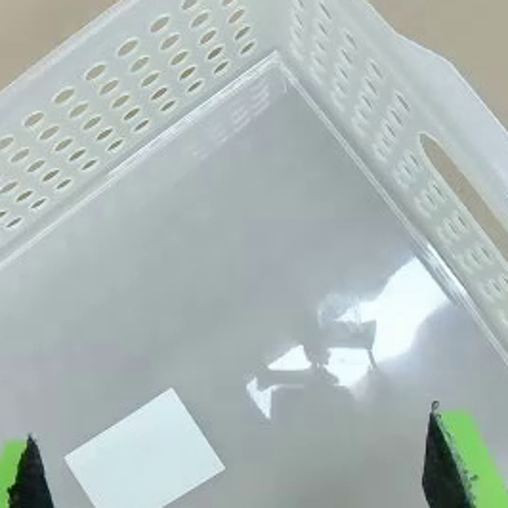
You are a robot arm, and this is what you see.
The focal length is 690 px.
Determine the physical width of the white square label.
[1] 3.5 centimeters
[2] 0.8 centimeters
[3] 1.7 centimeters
[1]
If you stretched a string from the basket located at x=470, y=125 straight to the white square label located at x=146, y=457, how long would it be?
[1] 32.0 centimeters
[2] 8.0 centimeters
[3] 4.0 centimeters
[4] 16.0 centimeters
[4]
